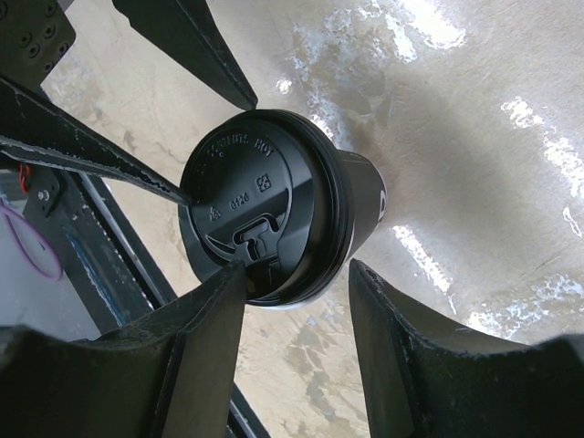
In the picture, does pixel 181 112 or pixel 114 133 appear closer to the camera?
pixel 181 112

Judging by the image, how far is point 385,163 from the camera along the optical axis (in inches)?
9.62

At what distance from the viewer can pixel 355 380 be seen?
0.287 meters

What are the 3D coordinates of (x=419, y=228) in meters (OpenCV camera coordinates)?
(0.081, 0.003, 0.241)

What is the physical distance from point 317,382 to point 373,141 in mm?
205

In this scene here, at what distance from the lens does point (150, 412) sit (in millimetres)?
61

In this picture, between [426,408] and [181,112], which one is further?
[181,112]

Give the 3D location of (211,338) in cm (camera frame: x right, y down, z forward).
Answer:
(-2.2, 2.9, 9.1)

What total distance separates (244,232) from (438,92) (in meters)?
0.152

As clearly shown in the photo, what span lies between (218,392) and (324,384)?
0.228 m

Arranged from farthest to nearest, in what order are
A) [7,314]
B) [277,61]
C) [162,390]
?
[7,314] > [277,61] > [162,390]

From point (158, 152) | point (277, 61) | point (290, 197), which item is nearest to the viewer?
point (290, 197)

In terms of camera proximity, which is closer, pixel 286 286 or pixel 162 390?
pixel 162 390

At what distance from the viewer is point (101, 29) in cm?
36.1

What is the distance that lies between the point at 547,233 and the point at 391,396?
17.9 centimetres

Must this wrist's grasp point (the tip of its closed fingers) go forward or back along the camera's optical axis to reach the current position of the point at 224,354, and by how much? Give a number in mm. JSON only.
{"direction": "back", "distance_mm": 43}

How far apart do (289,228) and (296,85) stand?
162mm

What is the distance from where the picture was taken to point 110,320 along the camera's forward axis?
43.4 centimetres

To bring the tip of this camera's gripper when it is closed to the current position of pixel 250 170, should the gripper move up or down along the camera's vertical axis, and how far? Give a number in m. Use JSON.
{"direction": "up", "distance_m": 0.041}

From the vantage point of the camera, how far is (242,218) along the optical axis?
0.517 feet

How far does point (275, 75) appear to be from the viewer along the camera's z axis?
27.4 centimetres

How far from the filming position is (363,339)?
114 millimetres

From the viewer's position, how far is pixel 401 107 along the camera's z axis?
0.762 ft

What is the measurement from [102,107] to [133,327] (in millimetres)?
380

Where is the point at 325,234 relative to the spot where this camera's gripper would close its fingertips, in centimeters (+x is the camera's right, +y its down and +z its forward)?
(1.2, -1.4, -0.5)

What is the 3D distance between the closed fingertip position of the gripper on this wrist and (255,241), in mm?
21

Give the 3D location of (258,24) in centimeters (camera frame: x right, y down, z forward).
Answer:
(-3.1, -15.3, 27.3)
